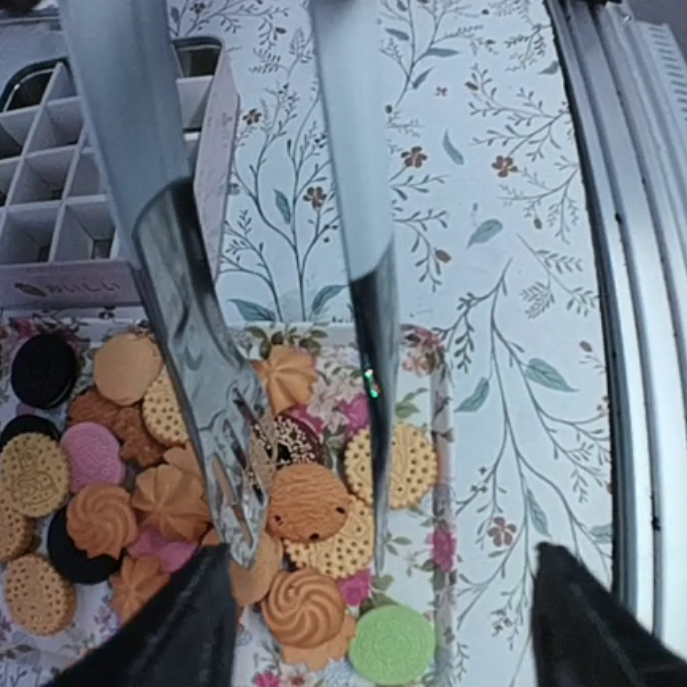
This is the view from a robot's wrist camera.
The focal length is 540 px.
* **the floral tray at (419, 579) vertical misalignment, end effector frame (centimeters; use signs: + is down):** 15.4
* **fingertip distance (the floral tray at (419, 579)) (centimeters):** 18.7
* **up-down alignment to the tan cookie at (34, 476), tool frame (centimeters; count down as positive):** 10.7
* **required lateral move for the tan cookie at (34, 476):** left
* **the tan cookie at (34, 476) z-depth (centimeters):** 24.5
